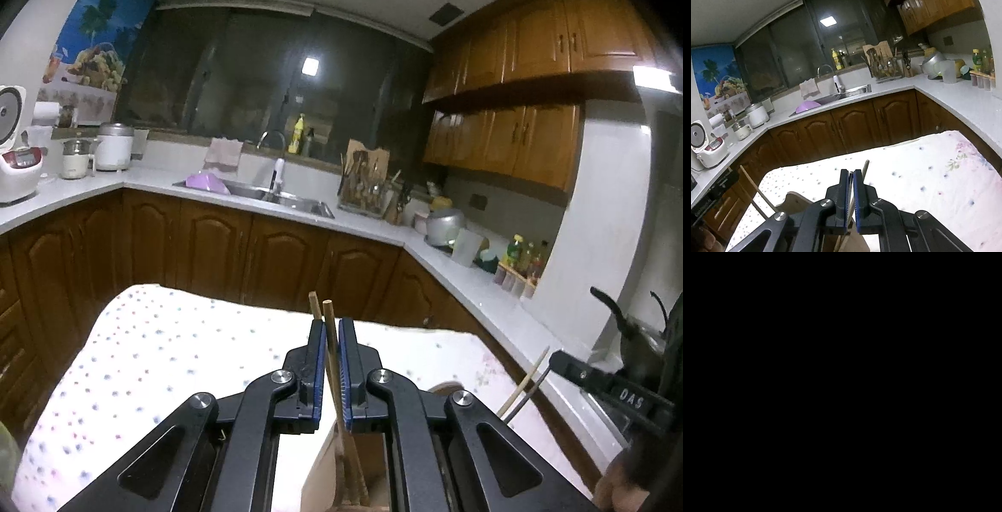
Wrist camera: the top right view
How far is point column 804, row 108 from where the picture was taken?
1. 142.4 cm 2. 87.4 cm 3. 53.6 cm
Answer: 1
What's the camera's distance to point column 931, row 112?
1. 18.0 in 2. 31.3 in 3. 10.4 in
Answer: 2
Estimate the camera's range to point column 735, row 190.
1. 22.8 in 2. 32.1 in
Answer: 2
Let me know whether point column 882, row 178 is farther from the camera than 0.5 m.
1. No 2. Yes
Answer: 1
